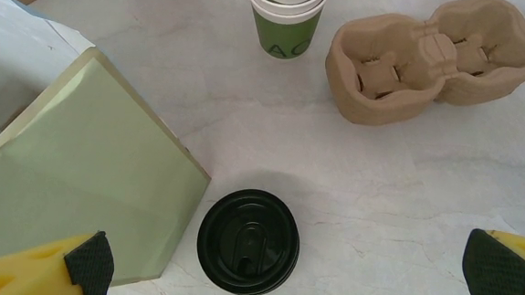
Query: From the jaws, how far left or right is the pulp cup carrier at pixel 433,55?
(1) left: 14.9 centimeters
(2) right: 14.9 centimeters
Result: 2
Query: How far ahead of your fingertips is the pulp cup carrier at pixel 433,55, counting only the way the gripper faces?
(1) 28.1 centimeters
(2) 19.1 centimeters
Result: 1
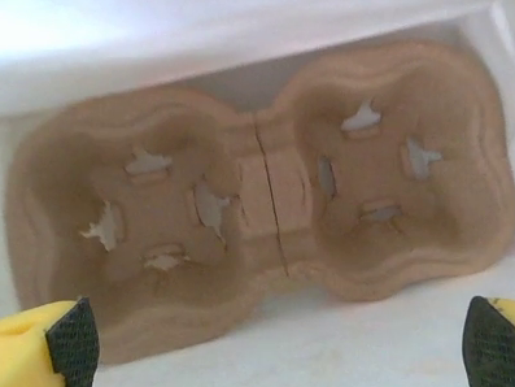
Query: From the jaws, how far left or right is the brown cup carrier at pixel 266,191?
Result: Left: 0.4 centimeters.
Query: How far ahead of your fingertips is the brown cup carrier at pixel 266,191, counting only the way the gripper faces?
(1) 11.4 centimeters
(2) 5.2 centimeters
(3) 54.4 centimeters
(4) 24.9 centimeters
Result: 1
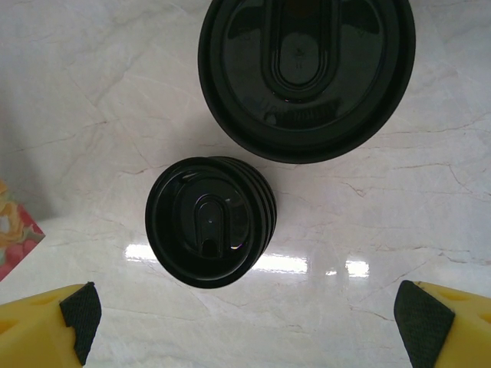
Query: From the jaws, how far left or right is the takeout coffee at pixel 308,69?
(1) left: 2.4 centimeters
(2) right: 2.4 centimeters
Result: 2
Query: How far ahead of your fingertips is the takeout coffee at pixel 308,69, counting only the way the gripper faces?
(1) 2.7 centimeters
(2) 5.6 centimeters
Result: 2
